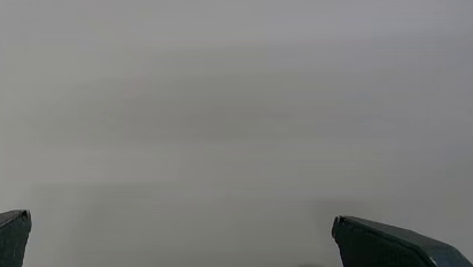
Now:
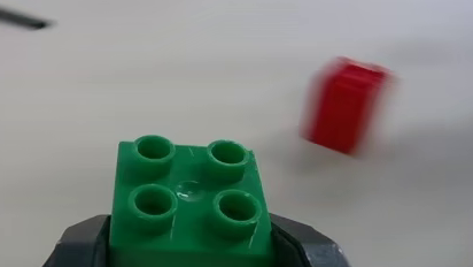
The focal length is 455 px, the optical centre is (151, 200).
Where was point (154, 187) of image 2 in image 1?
moved
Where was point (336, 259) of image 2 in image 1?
on the gripper
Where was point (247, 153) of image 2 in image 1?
moved
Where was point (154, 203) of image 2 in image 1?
moved
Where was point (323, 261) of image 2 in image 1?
on the gripper
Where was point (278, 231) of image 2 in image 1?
on the gripper
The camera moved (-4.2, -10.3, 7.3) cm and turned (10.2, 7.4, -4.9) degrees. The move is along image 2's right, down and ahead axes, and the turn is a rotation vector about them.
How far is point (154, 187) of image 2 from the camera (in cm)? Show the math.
Match in image 1: it moved, so can't triangulate
Depth: about 8.8 cm
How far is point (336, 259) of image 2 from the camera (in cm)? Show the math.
Match in image 1: it moves with the camera, so can't triangulate
Depth: about 7.4 cm
